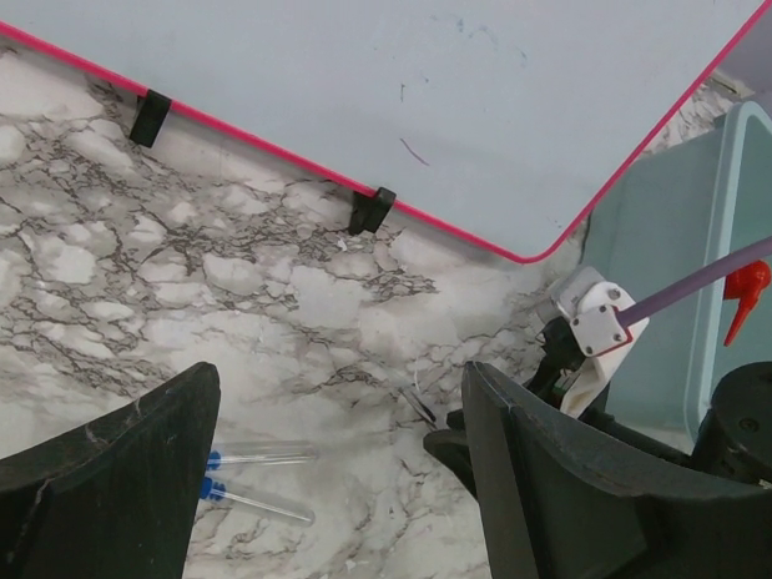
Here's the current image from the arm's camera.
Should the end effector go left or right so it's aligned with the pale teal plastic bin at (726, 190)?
right
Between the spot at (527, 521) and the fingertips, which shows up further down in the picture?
the spot at (527, 521)
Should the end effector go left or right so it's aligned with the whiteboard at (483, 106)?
right
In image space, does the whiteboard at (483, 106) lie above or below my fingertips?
above
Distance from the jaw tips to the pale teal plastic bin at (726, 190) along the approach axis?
~24.2 centimeters
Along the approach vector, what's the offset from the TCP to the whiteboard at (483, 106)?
~23.6 centimeters
